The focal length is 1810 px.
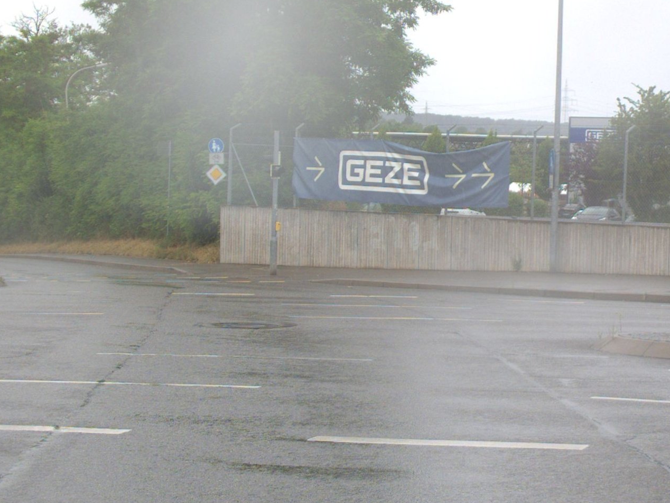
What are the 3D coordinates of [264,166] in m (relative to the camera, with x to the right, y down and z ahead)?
(-1.96, -2.38, 50.94)

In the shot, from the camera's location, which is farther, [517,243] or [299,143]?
[299,143]

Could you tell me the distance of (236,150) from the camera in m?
47.5

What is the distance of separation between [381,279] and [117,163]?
35.7 metres

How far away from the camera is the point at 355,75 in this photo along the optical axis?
2003 inches

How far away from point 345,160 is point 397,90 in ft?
16.9

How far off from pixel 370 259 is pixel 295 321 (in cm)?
1933

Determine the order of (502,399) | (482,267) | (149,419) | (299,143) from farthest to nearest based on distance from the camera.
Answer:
(299,143) > (482,267) > (502,399) > (149,419)

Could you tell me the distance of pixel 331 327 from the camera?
23.5 m

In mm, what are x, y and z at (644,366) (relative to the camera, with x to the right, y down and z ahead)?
(3070, 1139, 17903)

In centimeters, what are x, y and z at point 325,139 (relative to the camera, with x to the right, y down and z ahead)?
(-23, -276, 4501)

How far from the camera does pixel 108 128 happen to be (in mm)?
72583

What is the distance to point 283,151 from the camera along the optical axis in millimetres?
50056

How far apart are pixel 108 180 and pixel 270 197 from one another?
23.4m

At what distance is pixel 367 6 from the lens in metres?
47.7

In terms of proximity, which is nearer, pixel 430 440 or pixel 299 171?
pixel 430 440

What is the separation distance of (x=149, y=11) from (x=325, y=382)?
138 feet

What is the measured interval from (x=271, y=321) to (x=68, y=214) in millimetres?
53237

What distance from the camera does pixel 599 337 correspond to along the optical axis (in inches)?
854

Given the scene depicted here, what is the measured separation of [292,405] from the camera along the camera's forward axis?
45.6 ft

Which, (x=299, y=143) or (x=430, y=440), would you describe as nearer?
(x=430, y=440)

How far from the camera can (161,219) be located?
61.8 metres

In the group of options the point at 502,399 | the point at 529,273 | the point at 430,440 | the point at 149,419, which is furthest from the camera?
the point at 529,273
